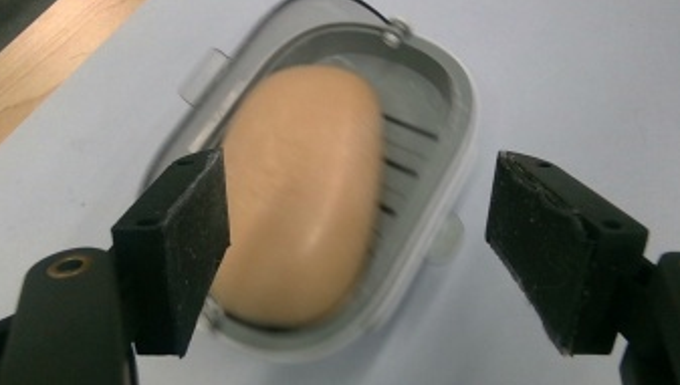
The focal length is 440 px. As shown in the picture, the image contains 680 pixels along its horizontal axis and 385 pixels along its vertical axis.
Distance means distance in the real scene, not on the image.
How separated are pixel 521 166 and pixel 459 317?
99 millimetres

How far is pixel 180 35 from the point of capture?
0.221m

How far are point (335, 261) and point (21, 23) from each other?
1.159 meters

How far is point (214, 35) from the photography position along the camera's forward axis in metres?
0.221

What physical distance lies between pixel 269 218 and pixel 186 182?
64 mm

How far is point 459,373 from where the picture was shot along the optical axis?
0.567ft

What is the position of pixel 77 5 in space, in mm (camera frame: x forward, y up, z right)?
(252, 110, -154)

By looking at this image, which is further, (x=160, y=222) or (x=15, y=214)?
(x=15, y=214)

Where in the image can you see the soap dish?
(432, 140)

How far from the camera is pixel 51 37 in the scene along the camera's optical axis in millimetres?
246

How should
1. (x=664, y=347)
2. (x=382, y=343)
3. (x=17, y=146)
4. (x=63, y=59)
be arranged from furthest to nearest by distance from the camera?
1. (x=63, y=59)
2. (x=17, y=146)
3. (x=382, y=343)
4. (x=664, y=347)

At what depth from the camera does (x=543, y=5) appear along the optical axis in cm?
22.3

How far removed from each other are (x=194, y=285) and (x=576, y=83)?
0.200 metres

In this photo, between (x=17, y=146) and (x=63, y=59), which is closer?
(x=17, y=146)

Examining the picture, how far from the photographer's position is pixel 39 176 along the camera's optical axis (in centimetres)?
19.9

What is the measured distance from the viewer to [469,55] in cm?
21.5

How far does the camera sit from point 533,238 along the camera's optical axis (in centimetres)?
9.0

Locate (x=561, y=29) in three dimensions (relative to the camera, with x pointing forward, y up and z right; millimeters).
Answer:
(218, 81, 110)
